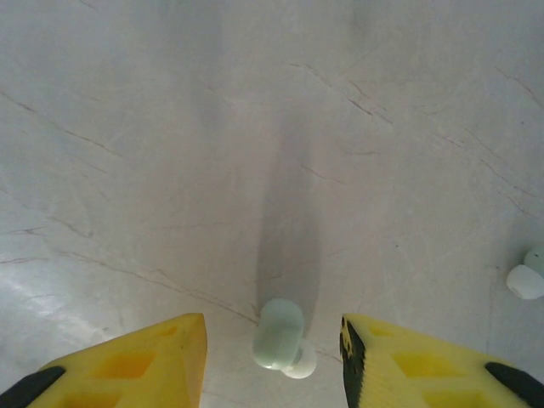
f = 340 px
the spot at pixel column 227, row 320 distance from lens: 0.11 m.
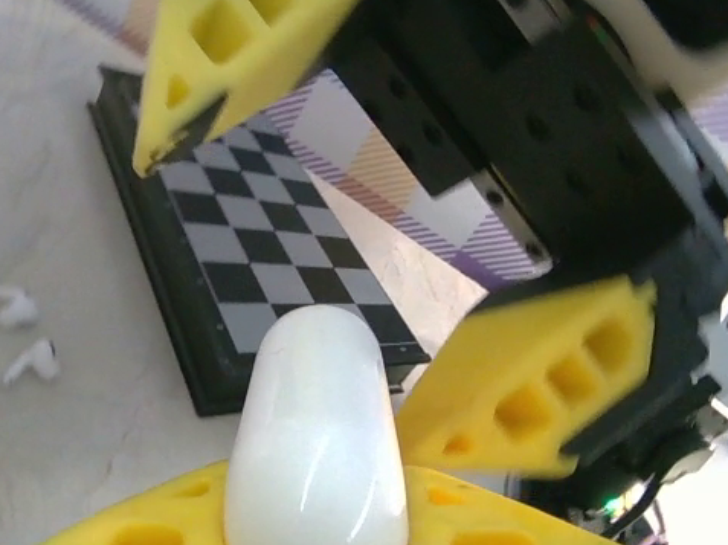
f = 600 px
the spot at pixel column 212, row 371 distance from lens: 0.35 m.
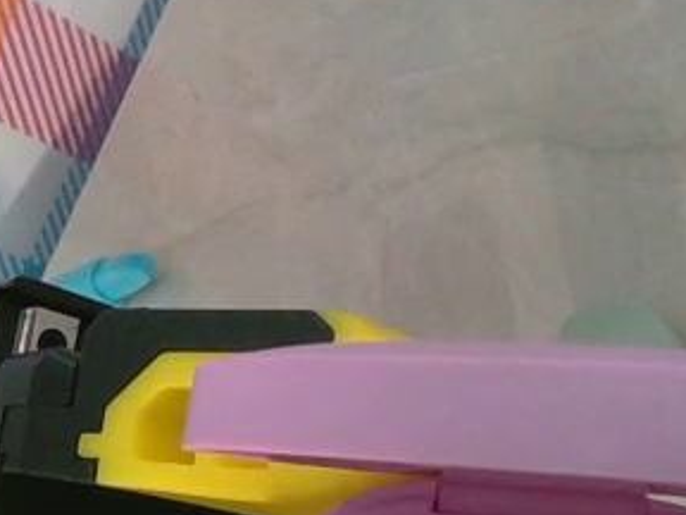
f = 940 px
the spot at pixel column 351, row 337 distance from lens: 0.11 m.
